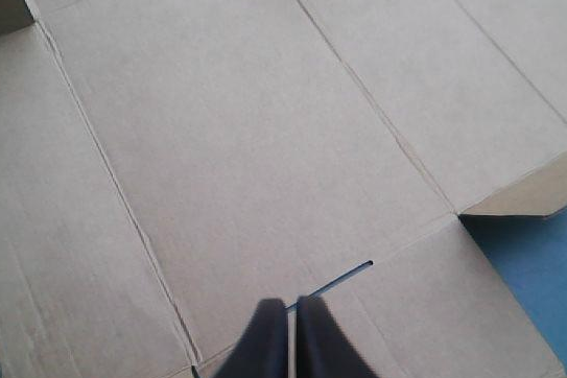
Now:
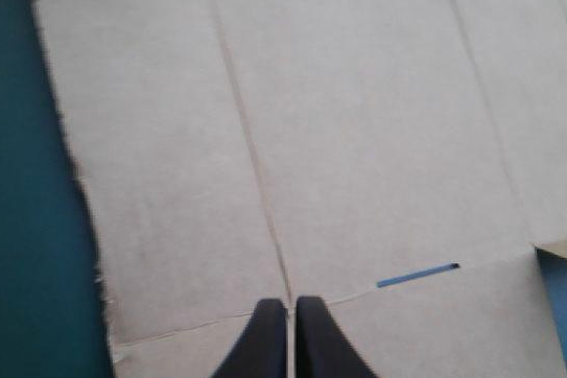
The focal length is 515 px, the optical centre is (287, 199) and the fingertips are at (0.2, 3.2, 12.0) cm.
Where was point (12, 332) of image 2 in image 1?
out of view
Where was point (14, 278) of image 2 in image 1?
out of view
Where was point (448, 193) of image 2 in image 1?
[343, 194]
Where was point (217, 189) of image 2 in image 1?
[104, 272]
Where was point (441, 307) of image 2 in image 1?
[363, 311]
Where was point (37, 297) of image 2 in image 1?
out of view
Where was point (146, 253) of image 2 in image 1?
[43, 355]
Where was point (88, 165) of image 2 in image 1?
out of view
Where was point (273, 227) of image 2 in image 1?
[165, 290]
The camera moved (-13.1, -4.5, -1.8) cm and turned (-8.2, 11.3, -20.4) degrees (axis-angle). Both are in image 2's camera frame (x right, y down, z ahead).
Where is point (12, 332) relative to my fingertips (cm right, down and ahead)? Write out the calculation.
In image 1: out of view, so can't triangulate
Depth by eye ≈ 25.5 cm
Right of the camera ≈ -13.4 cm
Down from the camera ≈ 6.5 cm
Offset = (right, down, depth) - fingertips = (-13.4, 6.5, 25.5) - (0.2, 3.2, 12.0) = (-13.6, 3.3, 13.5) cm
Between the fingers? no
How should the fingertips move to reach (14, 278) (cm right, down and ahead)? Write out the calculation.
In image 1: out of view, so can't triangulate
Depth by eye ≈ 26.0 cm
Right of the camera ≈ -13.6 cm
Down from the camera ≈ 3.9 cm
Offset = (right, down, depth) - fingertips = (-13.6, 3.9, 26.0) - (0.2, 3.2, 12.0) = (-13.8, 0.7, 14.0) cm
Between the fingers? no
